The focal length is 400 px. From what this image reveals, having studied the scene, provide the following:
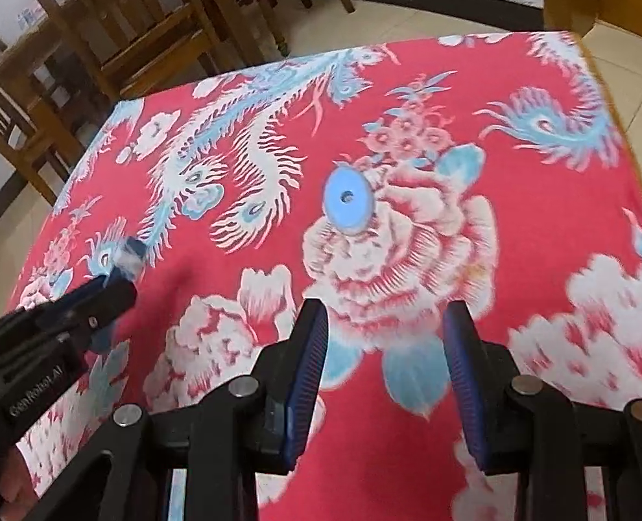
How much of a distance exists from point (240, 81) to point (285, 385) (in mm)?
369

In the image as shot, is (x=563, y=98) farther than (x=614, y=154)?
Yes

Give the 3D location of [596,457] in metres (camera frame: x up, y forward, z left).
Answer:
(-0.044, 0.061, -0.054)

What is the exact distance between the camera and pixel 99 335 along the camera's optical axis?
0.201 metres

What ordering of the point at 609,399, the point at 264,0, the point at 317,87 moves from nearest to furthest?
the point at 609,399 → the point at 317,87 → the point at 264,0

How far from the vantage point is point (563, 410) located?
0.213ft

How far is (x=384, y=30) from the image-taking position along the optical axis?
1376 mm

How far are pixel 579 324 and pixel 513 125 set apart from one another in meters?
0.141

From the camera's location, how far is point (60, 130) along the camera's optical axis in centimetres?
102.7

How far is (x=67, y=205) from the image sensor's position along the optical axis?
0.396 m

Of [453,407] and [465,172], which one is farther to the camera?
[465,172]

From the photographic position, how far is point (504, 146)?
0.222 meters

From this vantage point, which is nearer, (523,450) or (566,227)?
(523,450)

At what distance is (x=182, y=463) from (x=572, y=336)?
6.46 inches

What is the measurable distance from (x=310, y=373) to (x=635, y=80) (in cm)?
128.7

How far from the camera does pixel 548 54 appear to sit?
25.0 cm

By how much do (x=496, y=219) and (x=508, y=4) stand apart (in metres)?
1.296

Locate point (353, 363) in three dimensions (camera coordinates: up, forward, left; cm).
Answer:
(-5.1, 19.1, -1.5)

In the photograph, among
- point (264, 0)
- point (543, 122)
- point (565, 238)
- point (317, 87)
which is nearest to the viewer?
point (565, 238)

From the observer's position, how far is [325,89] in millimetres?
318

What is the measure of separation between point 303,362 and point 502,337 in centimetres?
11.4

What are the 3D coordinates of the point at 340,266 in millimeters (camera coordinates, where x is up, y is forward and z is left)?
(-3, 221, -11)

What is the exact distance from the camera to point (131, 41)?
895mm
